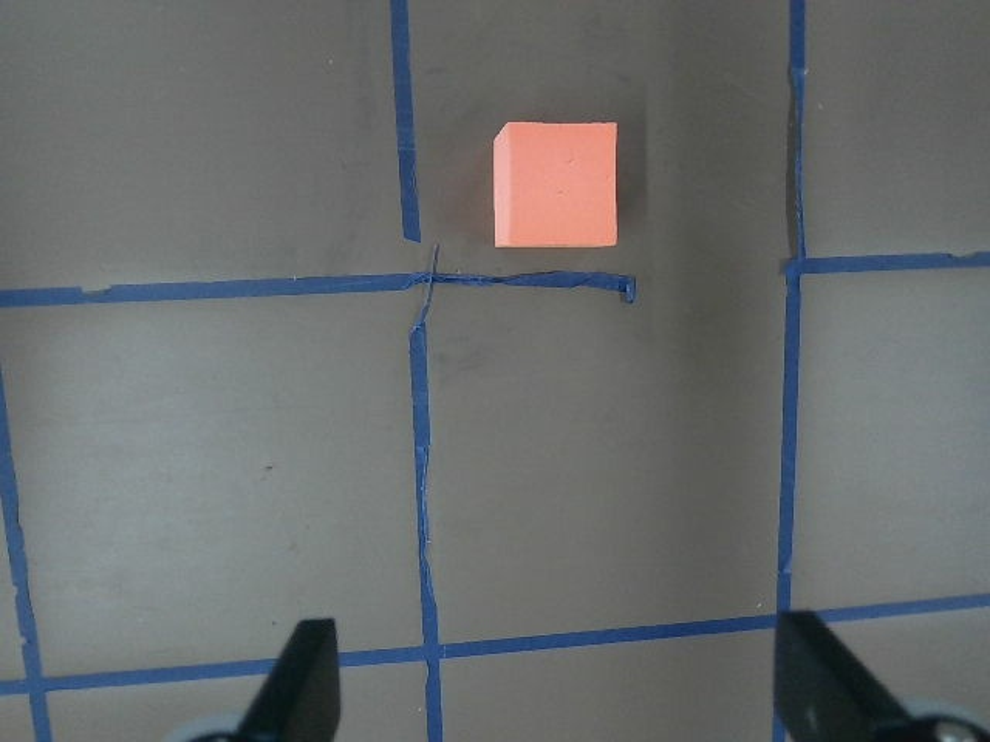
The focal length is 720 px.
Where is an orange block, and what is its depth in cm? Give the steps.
Pixel: (554, 169)
Opposite edges: (555, 124), (555, 246)
Size in the image = 246 - 124 = 122 px
Physical size ≈ 6.2 cm
Distance from the camera = focal length · physical size / size in the image = 720 · 6.2 / 122 = 36.6 cm
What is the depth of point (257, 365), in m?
0.430
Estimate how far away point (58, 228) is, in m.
0.406
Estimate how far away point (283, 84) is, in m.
0.407
